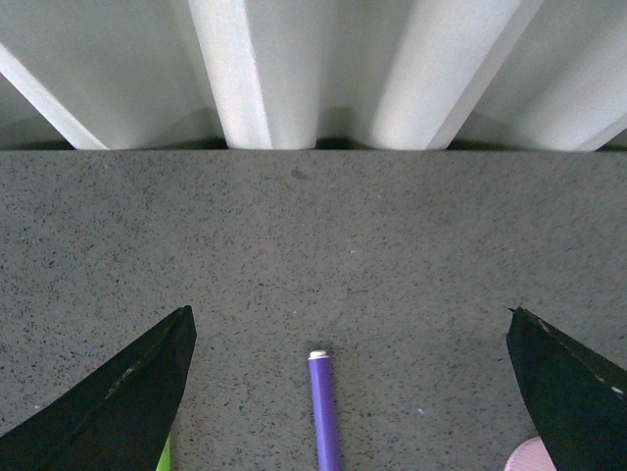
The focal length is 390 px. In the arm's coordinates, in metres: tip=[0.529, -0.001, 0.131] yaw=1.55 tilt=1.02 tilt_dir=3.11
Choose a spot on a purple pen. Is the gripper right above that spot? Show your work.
Purple pen: at (318, 360)
Where the gripper would land: (310, 408)
Offset right in the image ≈ 0.005 m
Offset up in the image ≈ 0.032 m
Image right, in the arm's axes = (cos(yaw), sin(yaw)) = (cos(1.55), sin(1.55)) = (0.021, 1.000)
Image up, in the arm's axes = (-sin(yaw), cos(yaw)) = (-1.000, 0.021)
Move = offset right * image right + offset up * image up = 0.005 * (0.021, 1.000) + 0.032 * (-1.000, 0.021) = (-0.032, 0.006) m
New position = tip + move = (0.529, -0.001) + (-0.032, 0.006) = (0.497, 0.005) m
Length of the move = sqrt((-0.032)^2 + 0.006^2) = 0.033 m
Lined up (within 0.02 m)? 0.033 >= 0.02, so no
